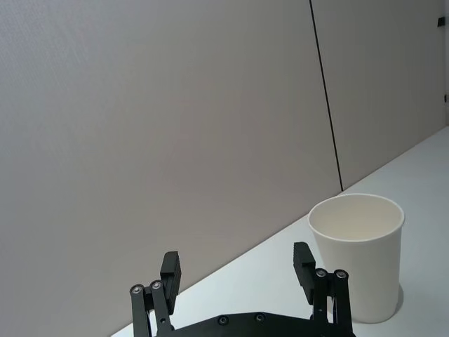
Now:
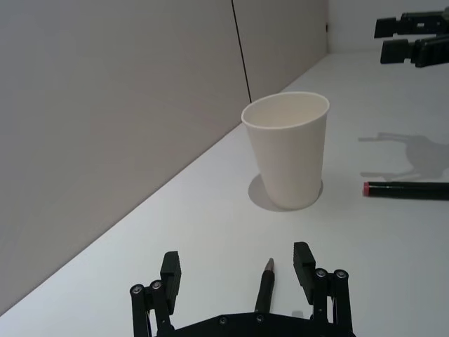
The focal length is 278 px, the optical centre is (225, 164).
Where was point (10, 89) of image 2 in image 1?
[128, 174]
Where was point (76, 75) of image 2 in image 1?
[175, 162]
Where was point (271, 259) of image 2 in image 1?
out of view
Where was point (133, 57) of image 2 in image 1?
[223, 145]
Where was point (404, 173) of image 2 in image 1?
out of view
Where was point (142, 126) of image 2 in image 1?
[224, 202]
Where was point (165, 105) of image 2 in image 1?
[248, 184]
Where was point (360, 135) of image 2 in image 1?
out of view
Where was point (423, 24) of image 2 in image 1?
out of view
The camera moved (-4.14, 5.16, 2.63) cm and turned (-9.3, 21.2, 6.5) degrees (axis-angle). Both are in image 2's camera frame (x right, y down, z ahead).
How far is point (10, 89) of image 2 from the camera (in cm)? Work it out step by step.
Match in image 1: (128, 174)
Lens distortion: small
Without the rotation = (128, 174) rotated by (9.3, -21.2, -6.5) degrees = (-13, 146)
Parallax in y = 146 − 89 = 57 px
Pixels from centre = 146 − 164 = -18 px
Depth = (focal length × move down − pixels from centre × move ahead) ÷ parallax = (278 × 5.16 − (-18) × 2.63) ÷ 57 = (1434.48 − (-47.34)) ÷ 57 = 1481.82 ÷ 57 = 26.0 cm
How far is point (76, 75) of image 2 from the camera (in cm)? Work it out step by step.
Match in image 1: (175, 162)
Lens distortion: small
Without the rotation = (175, 162) rotated by (9.3, -21.2, -6.5) degrees = (51, 125)
Parallax in y = 125 − 75 = 50 px
Pixels from centre = 125 − 164 = -39 px
Depth = (focal length × move down − pixels from centre × move ahead) ÷ parallax = (278 × 5.16 − (-39) × 2.63) ÷ 50 = (1434.48 − (-102.57)) ÷ 50 = 1537.05 ÷ 50 = 30.7 cm
